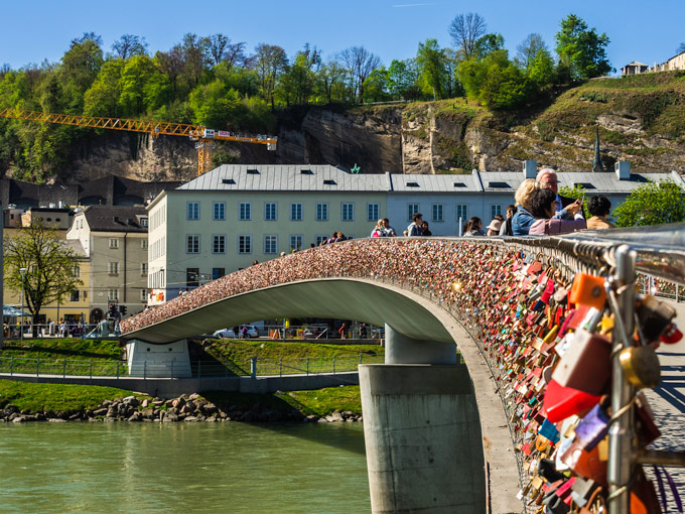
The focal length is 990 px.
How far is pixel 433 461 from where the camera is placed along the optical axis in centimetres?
1820

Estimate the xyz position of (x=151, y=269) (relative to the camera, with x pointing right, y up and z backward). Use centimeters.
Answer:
(-1417, -93, -7325)

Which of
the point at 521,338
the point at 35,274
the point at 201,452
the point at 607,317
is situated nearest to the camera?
the point at 607,317

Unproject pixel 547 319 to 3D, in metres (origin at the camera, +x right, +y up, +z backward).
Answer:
(0.81, -0.25, -3.88)

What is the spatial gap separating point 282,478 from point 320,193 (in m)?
40.8

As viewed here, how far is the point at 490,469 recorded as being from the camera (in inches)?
253

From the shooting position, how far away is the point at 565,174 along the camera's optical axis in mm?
69500

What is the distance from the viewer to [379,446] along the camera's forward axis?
62.0 ft

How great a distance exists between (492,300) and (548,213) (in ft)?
5.43

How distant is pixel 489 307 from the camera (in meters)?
8.74

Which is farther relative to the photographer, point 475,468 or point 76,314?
point 76,314

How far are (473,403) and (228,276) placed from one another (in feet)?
64.3

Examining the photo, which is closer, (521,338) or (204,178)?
(521,338)

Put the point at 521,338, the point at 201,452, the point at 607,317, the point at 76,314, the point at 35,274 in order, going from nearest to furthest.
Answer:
the point at 607,317 → the point at 521,338 → the point at 201,452 → the point at 35,274 → the point at 76,314

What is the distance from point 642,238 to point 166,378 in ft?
143

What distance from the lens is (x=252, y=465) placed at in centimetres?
2922

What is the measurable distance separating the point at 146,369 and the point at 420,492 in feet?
95.9

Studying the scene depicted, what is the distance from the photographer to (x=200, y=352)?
4925cm

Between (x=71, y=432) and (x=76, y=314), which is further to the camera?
(x=76, y=314)

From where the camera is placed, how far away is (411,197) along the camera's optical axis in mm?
66875

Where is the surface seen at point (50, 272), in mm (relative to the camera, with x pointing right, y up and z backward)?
(-18750, -1004, -63438)

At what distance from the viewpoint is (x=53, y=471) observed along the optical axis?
2777 centimetres

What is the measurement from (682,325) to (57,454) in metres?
28.7
